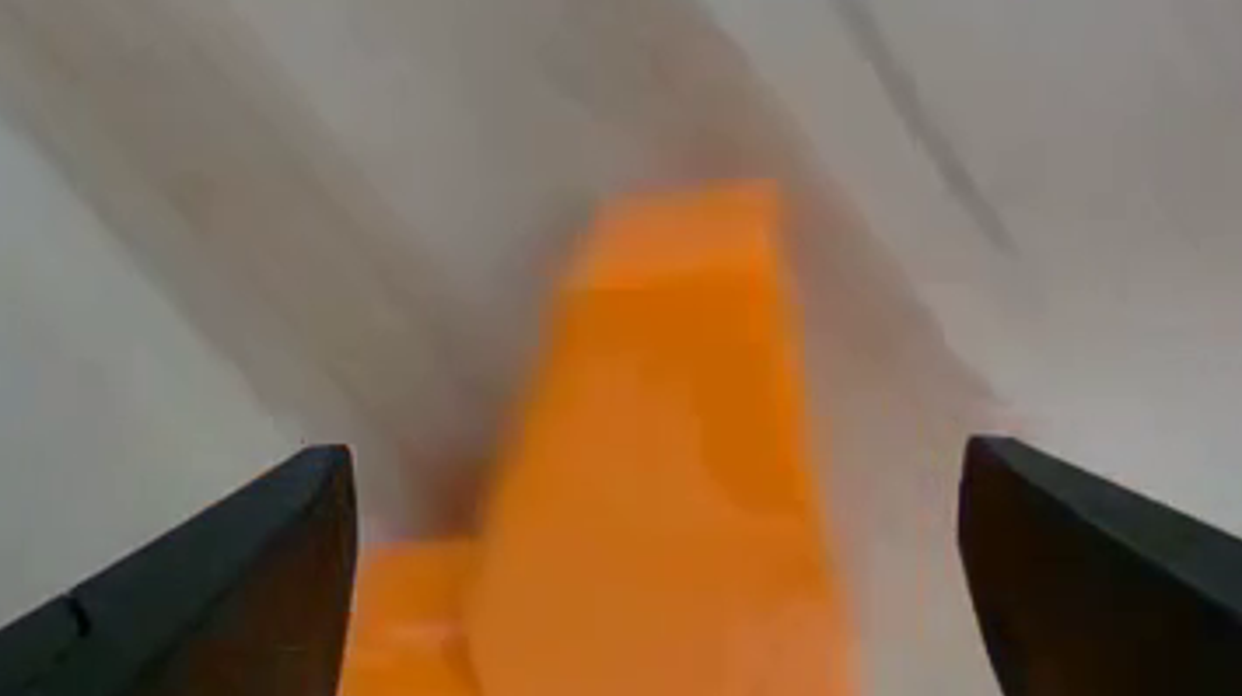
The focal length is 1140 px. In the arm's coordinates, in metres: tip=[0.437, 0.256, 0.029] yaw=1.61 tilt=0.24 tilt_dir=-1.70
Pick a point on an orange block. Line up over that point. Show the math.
Orange block: pixel (655, 613)
Where the gripper would land: (686, 507)
Error right in the image: about -0.002 m
Error up in the image: about -0.012 m
Image right, in the arm's axes = (cos(yaw), sin(yaw)) = (cos(1.61), sin(1.61)) = (-0.039, 0.999)
Image up, in the arm's axes = (-sin(yaw), cos(yaw)) = (-0.999, -0.039)
Move = error right * image right + error up * image up = -0.002 * (-0.039, 0.999) + (-0.012) * (-0.999, -0.039) = (0.012, -0.002) m
Target = tip + move = (0.437, 0.256) + (0.012, -0.002) = (0.449, 0.254) m
Length of the move = sqrt(0.012^2 + (-0.002)^2) = 0.012 m
Lined up to begin with (within 0.02 m)? 0.012 < 0.02, so yes
